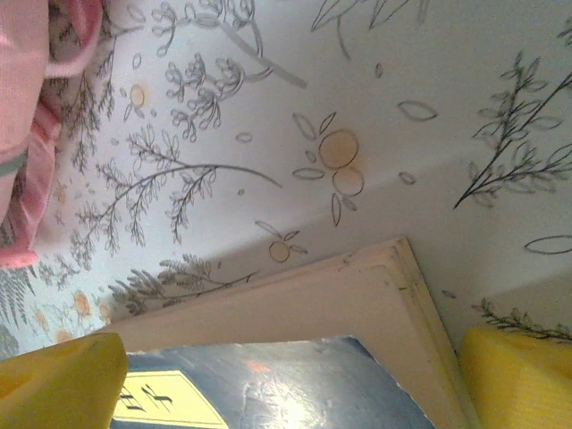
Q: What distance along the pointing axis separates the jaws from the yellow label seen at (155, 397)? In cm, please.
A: 2.8 centimeters
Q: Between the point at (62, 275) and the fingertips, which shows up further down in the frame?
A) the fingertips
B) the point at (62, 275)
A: A
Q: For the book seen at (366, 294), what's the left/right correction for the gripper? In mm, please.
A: 18 millimeters right
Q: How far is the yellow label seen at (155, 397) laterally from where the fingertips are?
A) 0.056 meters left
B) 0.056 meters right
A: A
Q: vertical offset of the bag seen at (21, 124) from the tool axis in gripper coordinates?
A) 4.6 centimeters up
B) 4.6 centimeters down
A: A
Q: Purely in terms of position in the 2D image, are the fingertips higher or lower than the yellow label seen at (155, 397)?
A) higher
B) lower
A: A
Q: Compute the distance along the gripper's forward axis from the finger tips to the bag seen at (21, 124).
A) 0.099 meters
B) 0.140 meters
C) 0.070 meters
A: C
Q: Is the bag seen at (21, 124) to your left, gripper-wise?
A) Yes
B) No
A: A
